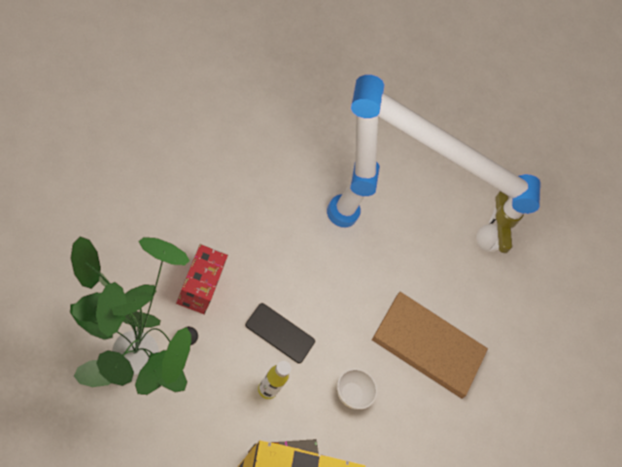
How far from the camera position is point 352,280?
2.18 metres

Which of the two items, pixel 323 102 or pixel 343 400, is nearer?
pixel 343 400

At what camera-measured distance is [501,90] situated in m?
2.62

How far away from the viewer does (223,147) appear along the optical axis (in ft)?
7.39

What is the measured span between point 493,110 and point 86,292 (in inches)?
49.61

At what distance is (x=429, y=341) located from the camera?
6.989 feet

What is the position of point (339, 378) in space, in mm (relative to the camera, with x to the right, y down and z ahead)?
(63, 319, 2004)

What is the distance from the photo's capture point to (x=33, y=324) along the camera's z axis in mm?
1906

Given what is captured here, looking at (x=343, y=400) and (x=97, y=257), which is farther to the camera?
(x=343, y=400)

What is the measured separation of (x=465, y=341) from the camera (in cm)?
215.8

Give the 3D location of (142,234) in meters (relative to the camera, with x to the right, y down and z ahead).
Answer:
(-0.384, 0.003, 2.077)

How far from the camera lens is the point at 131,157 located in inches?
85.27

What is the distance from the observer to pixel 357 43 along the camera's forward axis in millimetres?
2549

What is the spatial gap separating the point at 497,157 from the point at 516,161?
0.193 feet

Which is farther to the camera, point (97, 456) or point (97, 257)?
point (97, 456)

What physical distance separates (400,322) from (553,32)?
1.19 m

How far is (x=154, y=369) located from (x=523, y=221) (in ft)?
3.72

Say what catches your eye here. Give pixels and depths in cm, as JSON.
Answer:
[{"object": "box", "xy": [430, 344], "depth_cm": 212.6}, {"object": "phone", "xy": [280, 333], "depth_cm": 205.0}]
